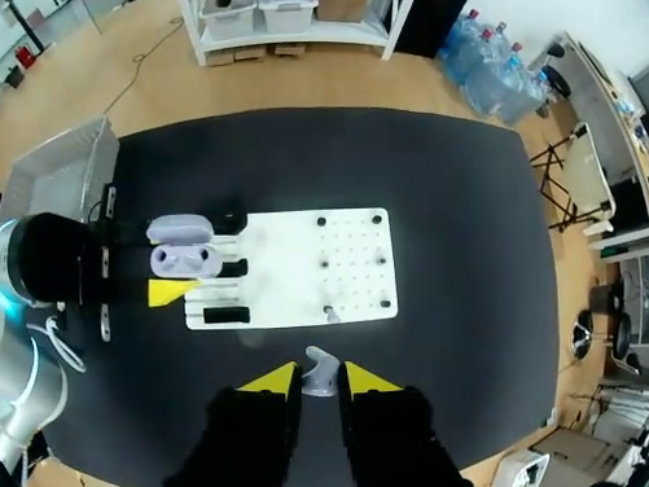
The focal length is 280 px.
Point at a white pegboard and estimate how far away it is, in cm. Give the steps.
Location: (319, 263)
Endpoints: (286, 213), (292, 327)
Span in the image = sqrt((292 - 286)^2 + (327 - 213)^2) = 114 px
True span ≈ 15.6 cm
Depth = focal length * true span / span in the image = 280 * 15.6 / 114 = 38.3 cm
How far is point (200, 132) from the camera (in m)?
0.383
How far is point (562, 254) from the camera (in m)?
1.296
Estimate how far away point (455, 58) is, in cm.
123.7
